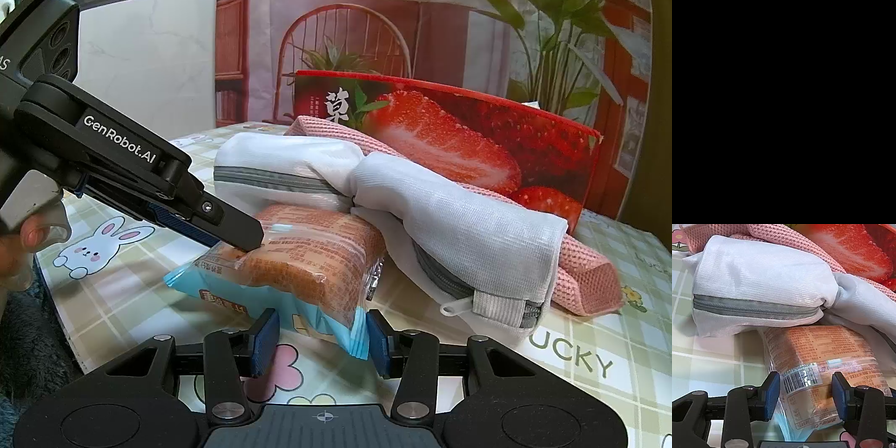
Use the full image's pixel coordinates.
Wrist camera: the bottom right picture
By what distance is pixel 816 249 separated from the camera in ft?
0.702

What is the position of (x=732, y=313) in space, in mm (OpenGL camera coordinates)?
(-37, 15, -160)

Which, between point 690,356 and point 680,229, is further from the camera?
point 680,229

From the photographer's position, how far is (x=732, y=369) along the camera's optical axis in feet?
0.588

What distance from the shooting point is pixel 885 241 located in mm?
245

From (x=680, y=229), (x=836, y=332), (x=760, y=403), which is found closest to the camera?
(x=760, y=403)

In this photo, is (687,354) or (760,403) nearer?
(760,403)

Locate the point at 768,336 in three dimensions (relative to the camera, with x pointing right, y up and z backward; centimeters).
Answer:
(-1.3, 0.0, -19.6)

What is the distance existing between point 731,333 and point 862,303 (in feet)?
0.383

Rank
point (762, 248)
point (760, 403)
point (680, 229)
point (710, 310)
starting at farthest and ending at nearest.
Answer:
point (680, 229), point (762, 248), point (710, 310), point (760, 403)

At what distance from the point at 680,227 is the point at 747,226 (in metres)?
0.139

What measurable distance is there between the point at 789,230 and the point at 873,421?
7.53 inches

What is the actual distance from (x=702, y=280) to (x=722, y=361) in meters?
0.067

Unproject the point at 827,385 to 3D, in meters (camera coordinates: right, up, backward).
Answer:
(0.030, -0.035, -0.155)

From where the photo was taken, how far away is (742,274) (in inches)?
6.11

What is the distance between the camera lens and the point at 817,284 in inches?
7.04

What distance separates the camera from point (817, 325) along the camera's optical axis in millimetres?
198

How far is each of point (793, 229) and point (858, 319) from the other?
4.80 inches

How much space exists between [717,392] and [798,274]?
10.9 cm

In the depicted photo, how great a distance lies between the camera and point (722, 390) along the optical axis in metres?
0.164

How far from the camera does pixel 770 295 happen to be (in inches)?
6.38

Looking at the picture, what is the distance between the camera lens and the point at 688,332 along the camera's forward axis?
0.182 meters
